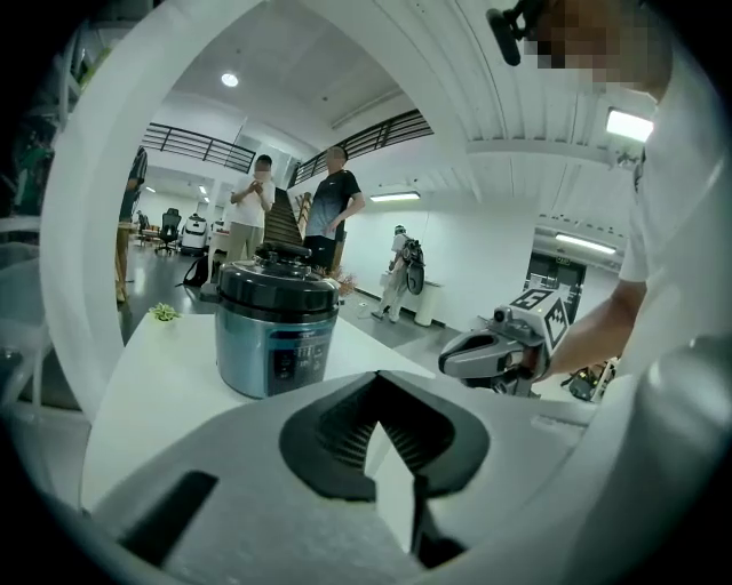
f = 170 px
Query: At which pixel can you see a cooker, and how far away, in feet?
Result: column 279, row 325, 0.7 ft
